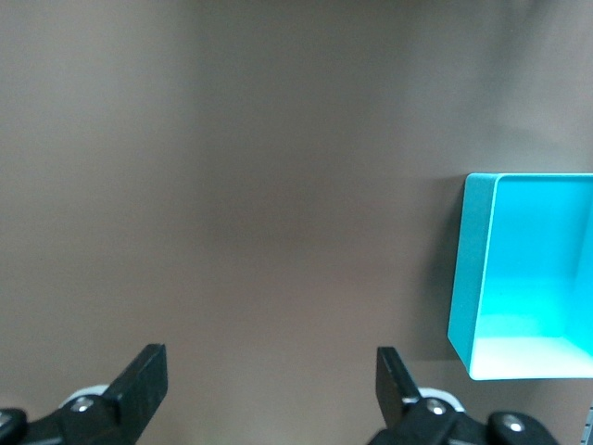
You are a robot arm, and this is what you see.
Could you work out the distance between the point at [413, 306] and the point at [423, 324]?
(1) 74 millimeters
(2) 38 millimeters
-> 2
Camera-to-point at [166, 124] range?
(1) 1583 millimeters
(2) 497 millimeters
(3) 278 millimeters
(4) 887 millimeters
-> 2
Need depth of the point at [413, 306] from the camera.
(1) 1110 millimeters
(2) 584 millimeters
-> 2
